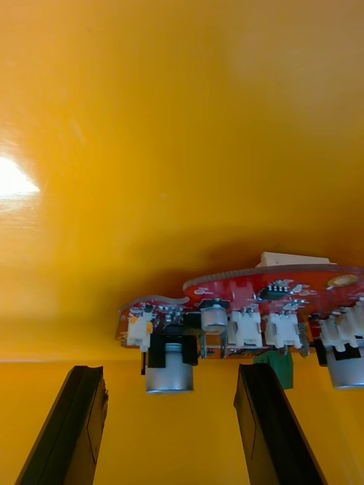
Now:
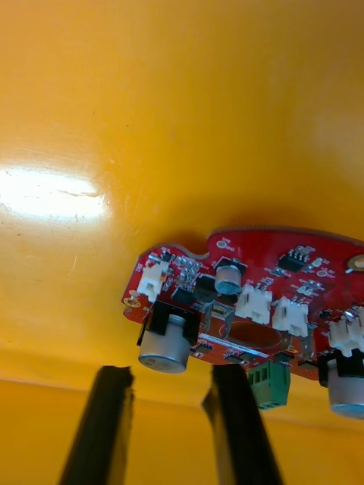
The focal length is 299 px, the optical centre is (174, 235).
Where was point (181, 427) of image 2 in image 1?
[31, 392]
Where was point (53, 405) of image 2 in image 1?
out of view
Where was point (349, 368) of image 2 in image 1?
moved
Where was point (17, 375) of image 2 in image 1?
out of view
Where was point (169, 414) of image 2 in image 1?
[12, 378]
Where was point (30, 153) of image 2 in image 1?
out of view
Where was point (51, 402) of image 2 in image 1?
out of view
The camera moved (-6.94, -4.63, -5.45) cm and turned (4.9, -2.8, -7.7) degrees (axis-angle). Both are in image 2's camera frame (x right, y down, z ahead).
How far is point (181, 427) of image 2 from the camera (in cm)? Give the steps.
Same point in image 1: (31, 392)
Lens distortion: small
With the camera's turn undone = (31, 392) rotated by (-4.9, 2.8, 7.7) degrees = (21, 401)
Shift in x = 21 - 181 = -160 px
Pixels from centre = 21 - 174 = -153 px
Depth = (focal length * move right - pixels from centre * move ahead) / shift = (299 * (-6.94) - (-153) * (-5.45)) / (-160) = (-2075.06 - 833.85) / (-160) = -2908.91 / (-160) = 18.2 cm
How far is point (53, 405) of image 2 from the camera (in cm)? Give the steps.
Same point in image 1: out of view, so can't triangulate
Depth by eye ~ 17.1 cm
